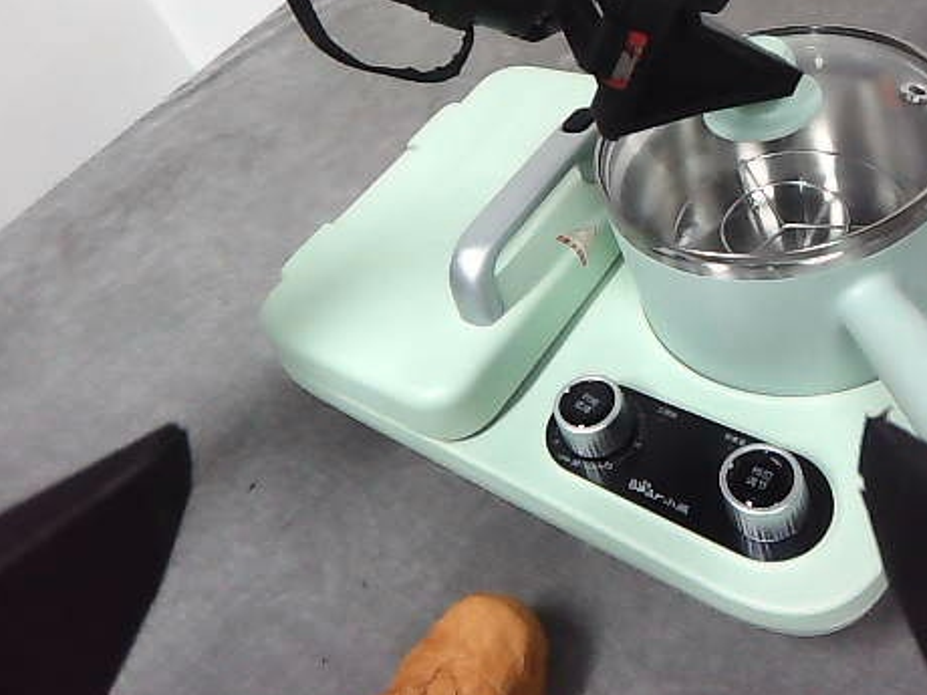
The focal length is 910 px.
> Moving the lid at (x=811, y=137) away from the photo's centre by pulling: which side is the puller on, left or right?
right
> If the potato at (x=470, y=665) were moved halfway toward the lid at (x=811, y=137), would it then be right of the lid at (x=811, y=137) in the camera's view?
no
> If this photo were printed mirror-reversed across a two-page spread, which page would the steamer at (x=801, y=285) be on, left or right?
left
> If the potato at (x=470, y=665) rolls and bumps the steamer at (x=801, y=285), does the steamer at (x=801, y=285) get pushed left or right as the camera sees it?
right
